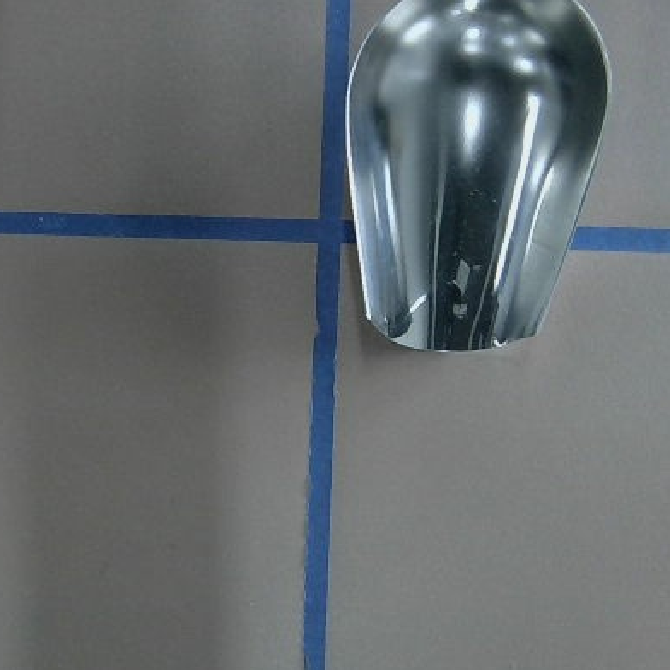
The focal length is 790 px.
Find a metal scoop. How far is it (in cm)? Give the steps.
Position in the image: (479, 82)
Edge pixels: (347, 118), (602, 118)
Apparent span = 602 - 347 = 255 px
Actual span ≈ 9.5 cm
Depth = focal length × actual span / apparent span = 790 × 9.5 / 255 = 29.4 cm
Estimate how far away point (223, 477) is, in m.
0.342
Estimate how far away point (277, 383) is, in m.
0.341
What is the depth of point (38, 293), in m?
0.348
